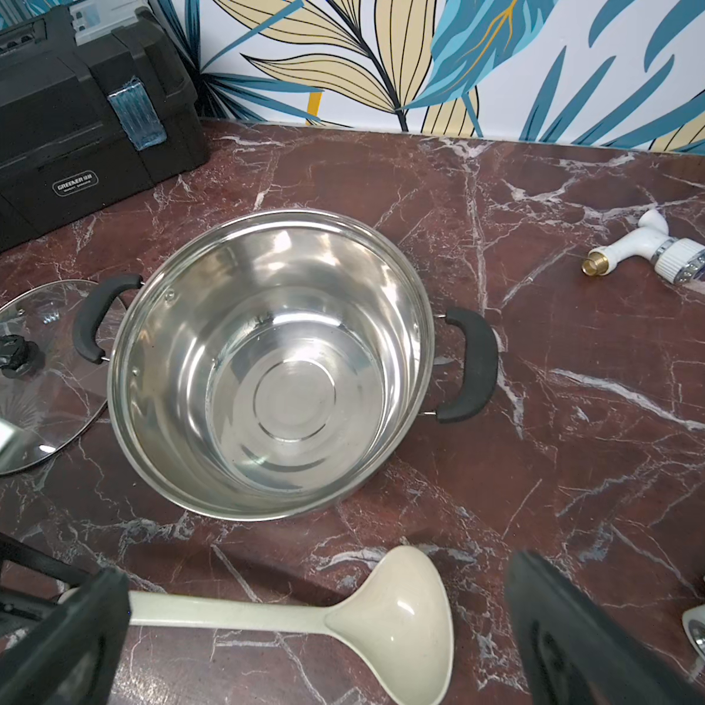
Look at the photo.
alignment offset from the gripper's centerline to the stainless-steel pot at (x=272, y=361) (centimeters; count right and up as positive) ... -5.0, -12.0
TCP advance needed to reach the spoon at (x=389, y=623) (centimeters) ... 11.7
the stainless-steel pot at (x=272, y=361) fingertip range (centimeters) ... 34.7
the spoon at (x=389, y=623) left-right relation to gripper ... right
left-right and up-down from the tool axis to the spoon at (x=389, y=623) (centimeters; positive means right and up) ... 5.5, -21.8
